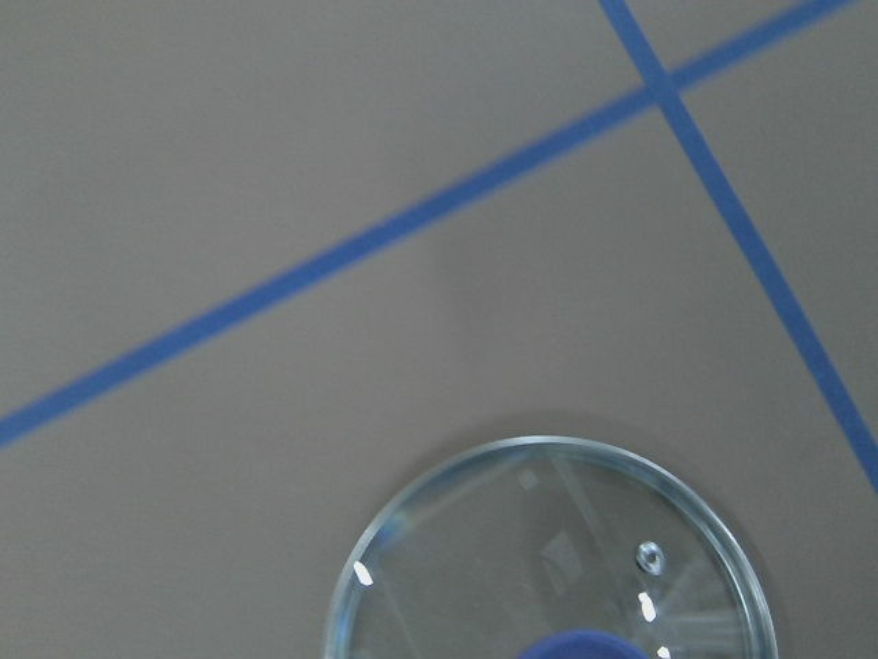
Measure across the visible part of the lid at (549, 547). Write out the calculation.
Physical size ~ 15.5 cm
Edge pixels: (356, 547), (738, 547)
Apparent size = 738 - 356 = 382 px
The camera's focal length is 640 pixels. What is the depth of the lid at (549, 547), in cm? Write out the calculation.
Depth = focal length * physical size / apparent size = 640 * 15.5 / 382 = 26.0 cm
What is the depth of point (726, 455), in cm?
26.3
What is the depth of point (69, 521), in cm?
25.3
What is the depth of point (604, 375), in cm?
26.4
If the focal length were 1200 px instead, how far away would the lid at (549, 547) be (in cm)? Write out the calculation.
Depth = focal length * physical size / apparent size = 1200 * 15.5 / 382 = 48.7 cm
